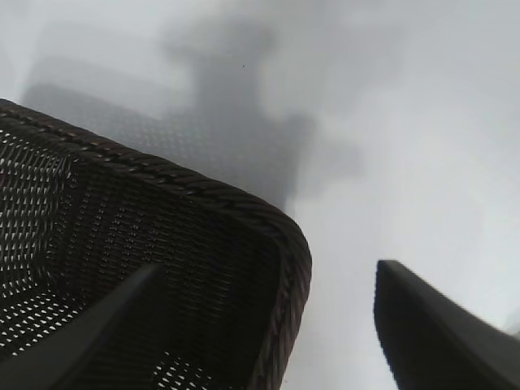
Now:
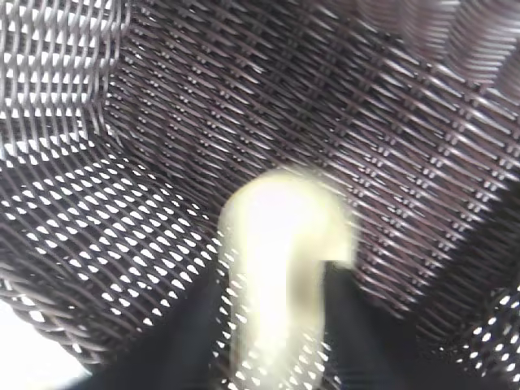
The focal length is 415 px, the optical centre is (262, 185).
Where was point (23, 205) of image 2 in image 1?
out of view
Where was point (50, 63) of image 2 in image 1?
[10, 239]
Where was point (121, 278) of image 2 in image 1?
out of view
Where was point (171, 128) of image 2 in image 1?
[83, 266]
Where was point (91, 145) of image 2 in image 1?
[35, 284]
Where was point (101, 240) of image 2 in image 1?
[33, 340]
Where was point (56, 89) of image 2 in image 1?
[13, 253]
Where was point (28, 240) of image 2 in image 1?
out of view
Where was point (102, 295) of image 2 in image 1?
out of view
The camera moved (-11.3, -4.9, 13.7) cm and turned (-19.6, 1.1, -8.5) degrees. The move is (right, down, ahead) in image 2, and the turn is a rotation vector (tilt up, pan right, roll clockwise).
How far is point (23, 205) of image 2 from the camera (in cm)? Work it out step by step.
Same point in image 1: out of view, so can't triangulate
Depth by eye ≈ 19.5 cm
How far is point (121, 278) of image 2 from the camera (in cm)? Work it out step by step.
Same point in image 1: out of view, so can't triangulate
Depth by eye ≈ 18.8 cm
